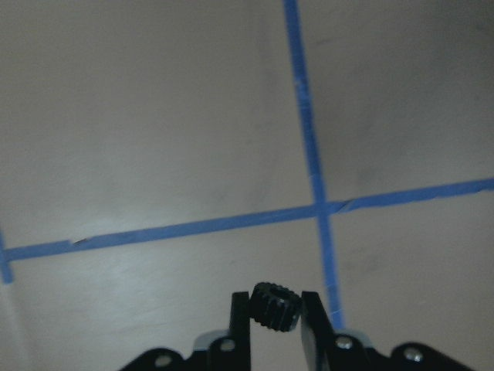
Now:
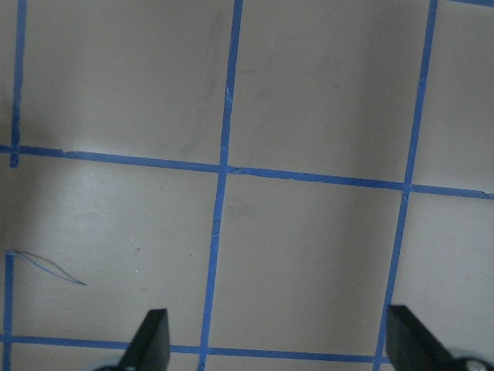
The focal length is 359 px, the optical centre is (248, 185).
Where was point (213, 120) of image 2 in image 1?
[288, 137]
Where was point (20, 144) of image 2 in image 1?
[7, 247]
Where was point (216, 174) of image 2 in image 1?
[313, 219]
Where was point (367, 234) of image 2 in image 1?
out of view
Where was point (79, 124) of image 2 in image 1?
[85, 196]
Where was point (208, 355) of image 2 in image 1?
out of view
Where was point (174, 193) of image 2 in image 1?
[254, 264]
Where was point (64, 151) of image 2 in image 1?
[73, 242]
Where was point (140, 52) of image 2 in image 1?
[147, 59]
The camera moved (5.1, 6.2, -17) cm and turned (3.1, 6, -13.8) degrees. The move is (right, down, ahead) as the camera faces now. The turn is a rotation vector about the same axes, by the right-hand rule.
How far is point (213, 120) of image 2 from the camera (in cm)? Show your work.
In image 1: (288, 137)
Lens distortion: small
Without the rotation = (288, 137) rotated by (-3.1, -6, 13.8) degrees = (258, 163)
Shift in x = 258 - 213 = 45 px
Pixels from centre = 258 - 248 = 10 px
Depth = (focal length * move right - pixels from centre * move ahead) / shift = (359 * 5.1 - 10 * (-17)) / 45 = (1830.9 - (-170)) / 45 = 2000.9 / 45 = 44.5 cm
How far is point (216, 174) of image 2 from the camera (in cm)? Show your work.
In image 1: (313, 219)
Lens distortion: small
Without the rotation = (313, 219) rotated by (-3.1, -6, 13.8) degrees = (263, 248)
Shift in y = 248 - 174 = 74 px
Pixels from centre = 248 - 185 = 63 px
Depth = (focal length * move down - pixels from centre * move ahead) / shift = (359 * 6.2 - 63 * (-17)) / 74 = (2225.8 - (-1071)) / 74 = 3296.8 / 74 = 44.6 cm
